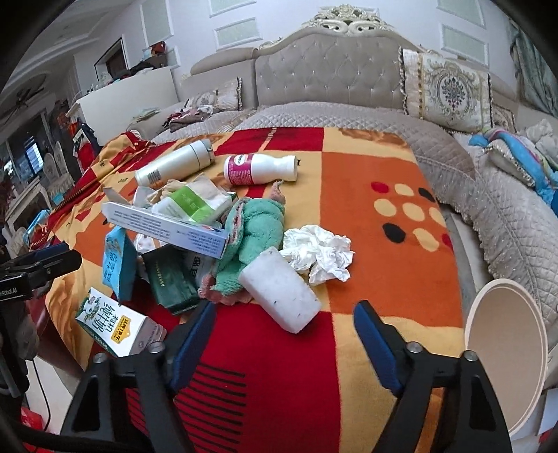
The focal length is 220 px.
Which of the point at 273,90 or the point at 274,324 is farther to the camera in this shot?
the point at 273,90

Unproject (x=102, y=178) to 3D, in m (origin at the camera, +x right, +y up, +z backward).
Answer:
(-0.657, 0.255, -0.556)

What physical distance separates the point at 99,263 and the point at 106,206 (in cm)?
20.9

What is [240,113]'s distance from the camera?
4.596ft

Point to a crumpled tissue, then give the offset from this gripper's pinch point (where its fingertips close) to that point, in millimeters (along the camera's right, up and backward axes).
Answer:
[317, 254], offset (30, 30, -50)

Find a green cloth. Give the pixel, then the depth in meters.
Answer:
[254, 240], 0.195 meters

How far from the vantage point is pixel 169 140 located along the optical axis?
3.855ft

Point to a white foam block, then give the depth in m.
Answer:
(279, 289), 0.139 m

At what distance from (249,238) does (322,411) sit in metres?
0.159

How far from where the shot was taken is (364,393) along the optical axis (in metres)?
0.122

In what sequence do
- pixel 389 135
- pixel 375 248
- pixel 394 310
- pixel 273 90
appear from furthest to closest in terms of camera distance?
pixel 273 90 > pixel 389 135 > pixel 375 248 > pixel 394 310

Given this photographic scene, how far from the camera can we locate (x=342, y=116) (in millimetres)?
947

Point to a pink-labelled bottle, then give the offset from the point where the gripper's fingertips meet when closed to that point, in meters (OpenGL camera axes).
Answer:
[258, 170], offset (-0.034, 0.149, -0.172)

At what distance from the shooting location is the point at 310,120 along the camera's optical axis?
3.200ft

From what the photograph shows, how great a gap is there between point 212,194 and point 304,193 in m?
0.131

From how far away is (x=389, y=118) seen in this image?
898 mm

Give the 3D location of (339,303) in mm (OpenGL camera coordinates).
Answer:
(51, -49, -178)

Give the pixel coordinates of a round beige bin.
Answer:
(505, 352)

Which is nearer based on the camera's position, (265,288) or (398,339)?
(398,339)

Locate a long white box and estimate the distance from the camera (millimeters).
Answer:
(164, 226), 150 millimeters

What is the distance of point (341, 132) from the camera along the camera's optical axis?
18.49 inches

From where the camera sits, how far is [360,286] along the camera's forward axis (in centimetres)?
18.5

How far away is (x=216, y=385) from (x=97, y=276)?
26.2 centimetres
